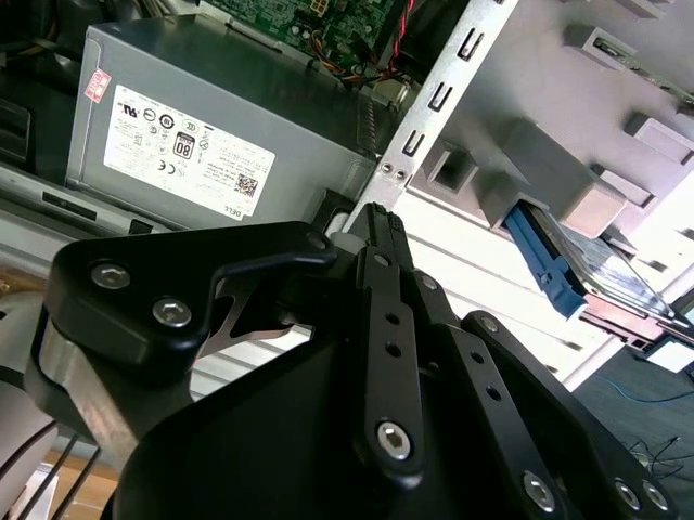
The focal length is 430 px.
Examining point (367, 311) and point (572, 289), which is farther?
point (572, 289)

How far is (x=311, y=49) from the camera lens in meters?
0.31

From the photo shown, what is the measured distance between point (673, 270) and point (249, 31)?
44.4 cm

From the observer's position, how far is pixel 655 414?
1730 millimetres

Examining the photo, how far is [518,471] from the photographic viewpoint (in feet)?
0.22

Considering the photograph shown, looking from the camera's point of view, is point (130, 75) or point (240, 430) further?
point (130, 75)

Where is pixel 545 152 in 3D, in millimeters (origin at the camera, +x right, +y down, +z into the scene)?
(134, -71, 287)

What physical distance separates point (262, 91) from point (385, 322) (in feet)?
0.54

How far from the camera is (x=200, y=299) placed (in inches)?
3.09

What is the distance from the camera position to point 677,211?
1.262ft

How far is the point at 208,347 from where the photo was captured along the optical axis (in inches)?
3.69

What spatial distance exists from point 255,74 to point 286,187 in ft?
0.24

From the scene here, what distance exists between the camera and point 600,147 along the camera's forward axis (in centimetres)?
34.8

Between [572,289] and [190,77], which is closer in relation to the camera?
[190,77]

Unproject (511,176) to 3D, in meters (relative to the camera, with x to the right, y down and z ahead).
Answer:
(0.140, -0.069, 0.361)

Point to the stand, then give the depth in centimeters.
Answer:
[541, 263], 28.5 centimeters

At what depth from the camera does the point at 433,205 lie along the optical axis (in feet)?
1.28

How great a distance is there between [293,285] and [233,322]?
0.056ft
